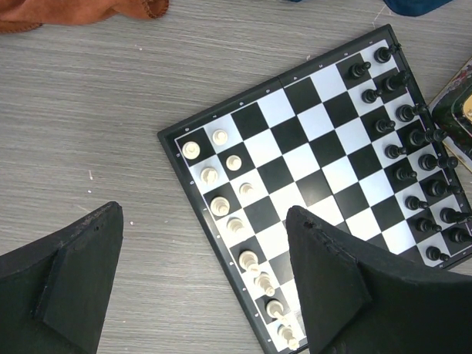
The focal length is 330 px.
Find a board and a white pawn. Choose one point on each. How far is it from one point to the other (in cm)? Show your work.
Board: at (305, 139), depth ~ 35.8 cm
White pawn: at (248, 261), depth ~ 34.3 cm
Difference in the image plane ~ 14.1 cm
Depth difference = 35.8 - 34.3 = 1.5 cm
Straight-line distance = sqrt(difference in the image plane**2 + depth difference**2) = sqrt(14.1**2 + 1.5**2) = 14.2 cm
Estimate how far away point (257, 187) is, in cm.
35.4
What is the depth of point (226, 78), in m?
0.366
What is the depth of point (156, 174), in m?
0.361
